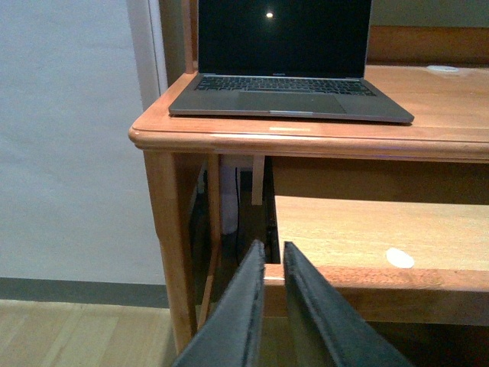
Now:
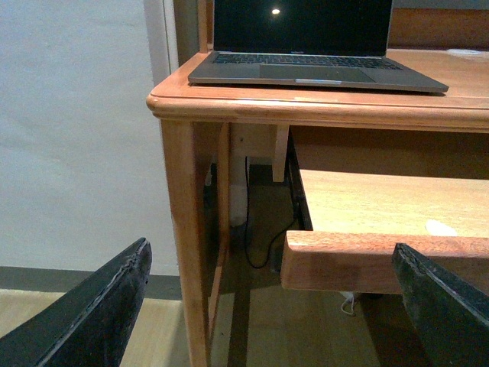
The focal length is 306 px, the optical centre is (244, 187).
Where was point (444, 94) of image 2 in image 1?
[410, 124]
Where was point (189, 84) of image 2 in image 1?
[170, 115]
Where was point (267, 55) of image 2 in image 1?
[249, 78]
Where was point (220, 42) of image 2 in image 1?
[204, 63]
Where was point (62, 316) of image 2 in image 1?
on the gripper
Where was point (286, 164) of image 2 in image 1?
[263, 189]
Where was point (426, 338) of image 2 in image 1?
on the gripper
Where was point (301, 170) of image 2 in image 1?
[276, 197]
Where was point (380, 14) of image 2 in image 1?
[358, 38]
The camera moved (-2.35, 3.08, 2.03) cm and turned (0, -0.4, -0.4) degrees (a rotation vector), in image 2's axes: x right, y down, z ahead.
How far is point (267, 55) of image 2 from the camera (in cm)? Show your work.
Same point in image 1: (249, 78)
Lens distortion: small
Without the rotation = (249, 78) rotated by (0, 0.4, 0.4) degrees = (252, 78)
Disparity in y = 78 - 55 = 23 px
Pixels from centre = 78 - 187 = -109 px
Depth = (focal length * move down - pixels from centre * move ahead) / disparity = (306 * 3.08 - (-109) * 2.03) / 23 = (942.48 - (-221.27)) / 23 = 1163.75 / 23 = 50.6 cm
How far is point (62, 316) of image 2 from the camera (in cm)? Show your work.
Same point in image 1: it moves with the camera, so can't triangulate
Estimated depth ~ 6.5 cm
